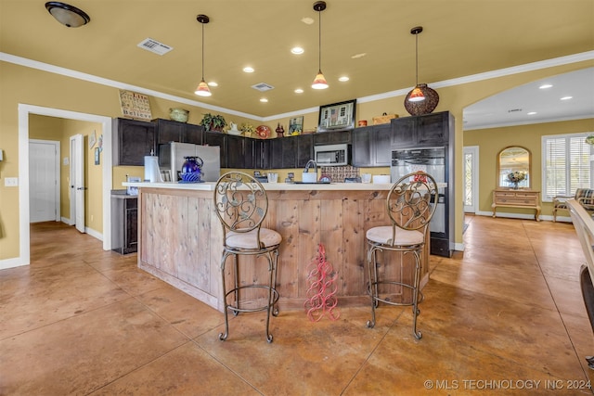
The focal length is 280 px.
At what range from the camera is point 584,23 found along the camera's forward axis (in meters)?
2.89

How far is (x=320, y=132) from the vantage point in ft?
19.1

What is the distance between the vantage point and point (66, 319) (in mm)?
2268

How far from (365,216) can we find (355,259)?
1.30ft

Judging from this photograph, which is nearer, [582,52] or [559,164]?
[582,52]

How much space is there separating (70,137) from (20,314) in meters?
5.64

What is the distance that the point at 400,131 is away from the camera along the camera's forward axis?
462 cm

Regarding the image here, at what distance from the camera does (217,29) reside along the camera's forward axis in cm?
298

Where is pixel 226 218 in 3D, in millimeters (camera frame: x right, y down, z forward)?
(-583, 170, 2293)

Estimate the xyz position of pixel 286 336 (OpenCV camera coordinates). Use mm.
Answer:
(-79, 1018, 2029)

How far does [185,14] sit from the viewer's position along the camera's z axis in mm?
2721

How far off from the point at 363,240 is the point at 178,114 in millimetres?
4398

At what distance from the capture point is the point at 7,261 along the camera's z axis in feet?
11.9

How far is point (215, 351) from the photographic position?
1858mm

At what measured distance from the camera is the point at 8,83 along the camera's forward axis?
3.58m

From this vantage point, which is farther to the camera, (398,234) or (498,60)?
(498,60)

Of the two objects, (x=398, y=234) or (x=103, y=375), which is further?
(x=398, y=234)

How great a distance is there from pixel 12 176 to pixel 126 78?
2063mm

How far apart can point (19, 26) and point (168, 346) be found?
3618 millimetres

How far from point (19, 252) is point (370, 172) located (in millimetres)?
5630

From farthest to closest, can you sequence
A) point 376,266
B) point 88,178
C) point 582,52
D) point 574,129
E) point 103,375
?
point 574,129 > point 88,178 > point 582,52 > point 376,266 > point 103,375

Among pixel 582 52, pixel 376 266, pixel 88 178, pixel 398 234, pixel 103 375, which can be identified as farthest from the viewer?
pixel 88 178

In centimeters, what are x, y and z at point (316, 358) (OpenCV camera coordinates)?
(13, 103, 178)
